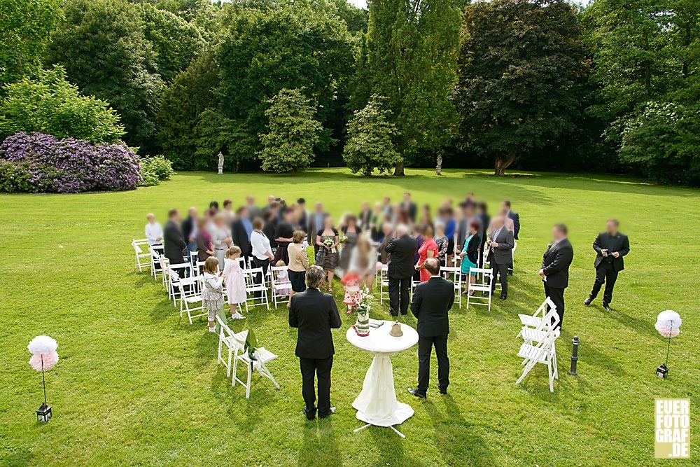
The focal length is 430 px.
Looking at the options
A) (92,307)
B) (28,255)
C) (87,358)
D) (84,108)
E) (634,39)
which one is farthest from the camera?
(634,39)

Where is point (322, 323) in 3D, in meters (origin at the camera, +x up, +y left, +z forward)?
(-1.17, 0.36, 5.67)

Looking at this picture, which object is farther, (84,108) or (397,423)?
(84,108)

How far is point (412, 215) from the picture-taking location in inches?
246

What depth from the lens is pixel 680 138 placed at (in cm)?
3136

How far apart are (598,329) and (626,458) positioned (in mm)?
4244

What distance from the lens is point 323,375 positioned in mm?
5930

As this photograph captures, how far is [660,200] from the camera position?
25.0 m

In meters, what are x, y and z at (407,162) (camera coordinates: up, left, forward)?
(6.75, -5.45, 41.31)

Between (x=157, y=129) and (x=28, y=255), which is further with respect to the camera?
(x=157, y=129)

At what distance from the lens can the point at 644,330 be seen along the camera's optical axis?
359 inches

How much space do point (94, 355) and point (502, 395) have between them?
710cm

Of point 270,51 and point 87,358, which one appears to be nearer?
point 87,358

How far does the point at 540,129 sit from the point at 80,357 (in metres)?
35.8

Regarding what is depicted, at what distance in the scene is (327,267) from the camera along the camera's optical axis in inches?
422

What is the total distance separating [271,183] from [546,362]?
2389cm

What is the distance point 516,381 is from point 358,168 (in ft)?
95.7

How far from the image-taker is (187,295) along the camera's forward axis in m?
10.9

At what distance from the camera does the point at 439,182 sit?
6191mm

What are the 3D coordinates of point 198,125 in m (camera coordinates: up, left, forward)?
(10.45, 14.68, 41.94)

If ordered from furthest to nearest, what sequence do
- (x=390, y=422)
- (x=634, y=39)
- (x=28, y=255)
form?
(x=634, y=39)
(x=28, y=255)
(x=390, y=422)

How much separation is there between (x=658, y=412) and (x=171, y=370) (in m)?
7.60

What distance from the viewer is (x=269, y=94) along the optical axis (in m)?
38.6
